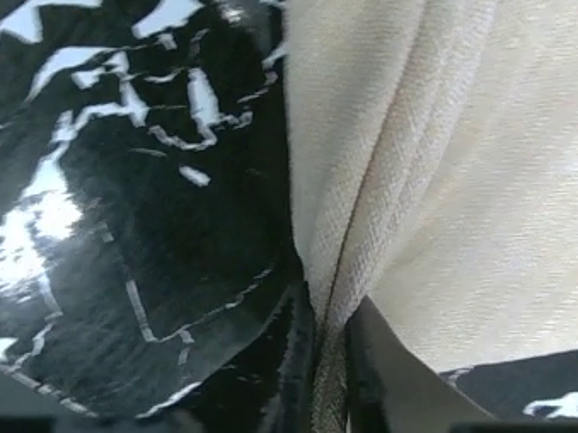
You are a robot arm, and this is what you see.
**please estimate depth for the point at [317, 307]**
Roughly 5.7 in from the viewpoint.

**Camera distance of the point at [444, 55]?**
I'd estimate 5.6 in.

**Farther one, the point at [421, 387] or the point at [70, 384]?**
That would be the point at [70, 384].

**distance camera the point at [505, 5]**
Maybe 5.8 in.

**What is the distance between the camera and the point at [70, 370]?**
Depth: 6.4 in.

